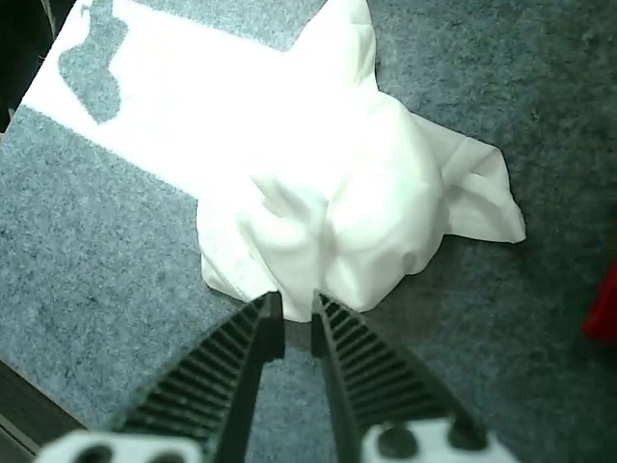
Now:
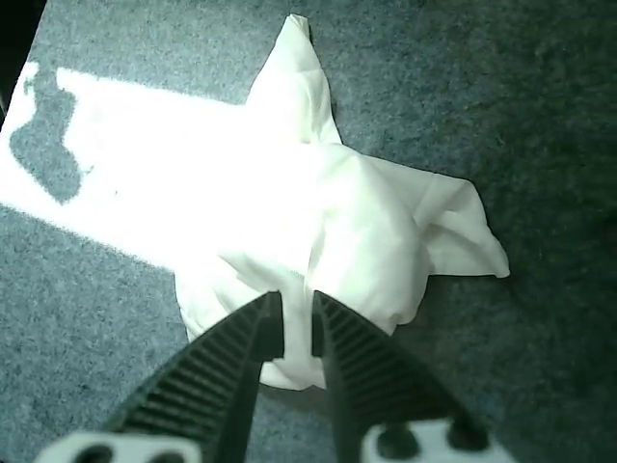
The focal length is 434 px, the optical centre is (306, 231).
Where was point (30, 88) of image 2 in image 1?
[86, 11]
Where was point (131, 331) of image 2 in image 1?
[146, 252]
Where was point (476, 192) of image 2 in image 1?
[504, 161]
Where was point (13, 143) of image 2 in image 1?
[61, 61]
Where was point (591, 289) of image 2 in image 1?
[601, 269]
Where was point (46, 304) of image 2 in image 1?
[68, 217]
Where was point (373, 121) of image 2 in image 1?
[413, 83]
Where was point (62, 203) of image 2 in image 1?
[99, 123]
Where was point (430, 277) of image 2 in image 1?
[445, 236]
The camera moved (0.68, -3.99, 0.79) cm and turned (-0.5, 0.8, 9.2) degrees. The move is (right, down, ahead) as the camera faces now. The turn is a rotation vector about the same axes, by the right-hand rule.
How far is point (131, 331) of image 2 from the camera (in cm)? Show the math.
Match in image 1: (146, 252)
Lens distortion: small
Without the rotation = (146, 252) rotated by (0.5, -0.8, -9.2) degrees = (144, 274)
Shift in y = 274 - 331 = -57 px
Pixels from centre = 274 - 231 = 43 px
Depth = (focal length * move down - pixels from centre * move ahead) / shift = (434 * (-3.99) - 43 * 0.79) / (-57) = (-1731.66 - 33.97) / (-57) = -1765.63 / (-57) = 31.0 cm
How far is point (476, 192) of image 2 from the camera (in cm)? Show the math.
Match in image 1: (504, 161)
Lens distortion: small
Without the rotation = (504, 161) rotated by (0.5, -0.8, -9.2) degrees = (483, 127)
Shift in y = 127 - 192 = -65 px
Pixels from centre = 127 - 231 = -104 px
Depth = (focal length * move down - pixels from centre * move ahead) / shift = (434 * (-3.99) - (-104) * 0.79) / (-65) = (-1731.66 - (-82.16)) / (-65) = -1649.5 / (-65) = 25.4 cm
